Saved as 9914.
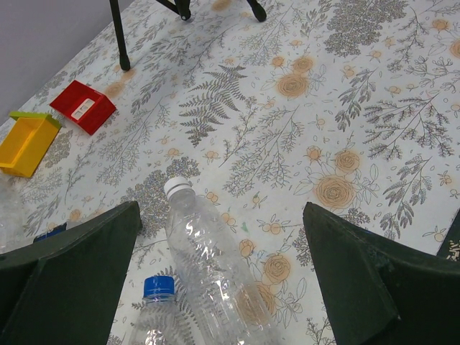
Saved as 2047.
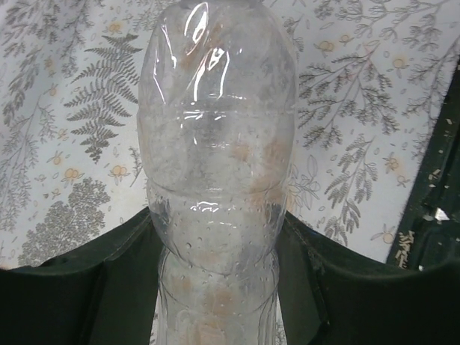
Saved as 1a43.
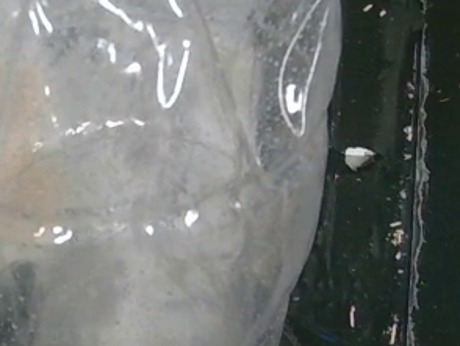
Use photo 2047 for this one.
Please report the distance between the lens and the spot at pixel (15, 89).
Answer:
It's about 36.0 cm away.
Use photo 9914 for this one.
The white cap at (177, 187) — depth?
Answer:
Maybe 31.6 cm.
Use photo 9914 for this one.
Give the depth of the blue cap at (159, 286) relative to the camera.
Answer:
It's roughly 27.1 cm from the lens.
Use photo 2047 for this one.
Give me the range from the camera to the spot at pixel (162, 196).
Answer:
It's 10.4 cm away.
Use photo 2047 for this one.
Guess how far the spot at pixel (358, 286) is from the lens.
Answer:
The depth is 5.1 cm.
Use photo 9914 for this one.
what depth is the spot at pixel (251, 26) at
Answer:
Around 48.4 cm.
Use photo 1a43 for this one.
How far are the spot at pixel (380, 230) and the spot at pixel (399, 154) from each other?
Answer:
~4.0 cm
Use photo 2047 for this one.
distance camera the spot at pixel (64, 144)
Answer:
About 33.0 cm.
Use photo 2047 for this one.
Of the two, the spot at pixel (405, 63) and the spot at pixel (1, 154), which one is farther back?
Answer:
The spot at pixel (1, 154) is the more distant one.
